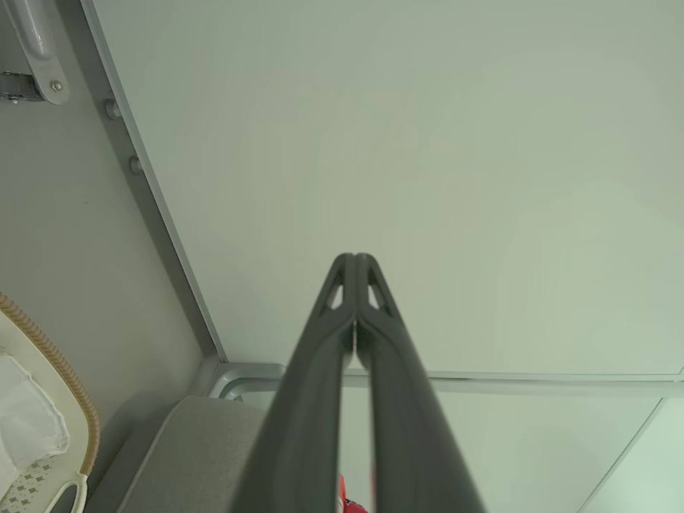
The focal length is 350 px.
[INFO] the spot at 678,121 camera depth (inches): 18.2
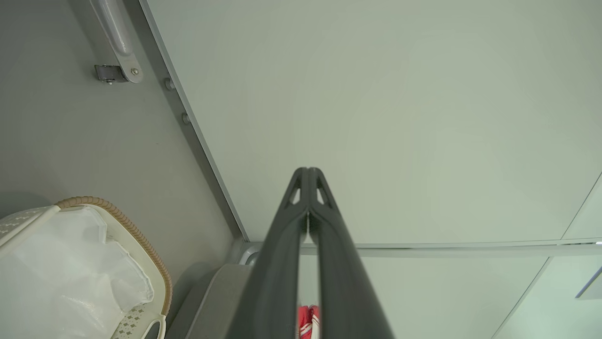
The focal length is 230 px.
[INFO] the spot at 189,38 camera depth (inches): 21.3
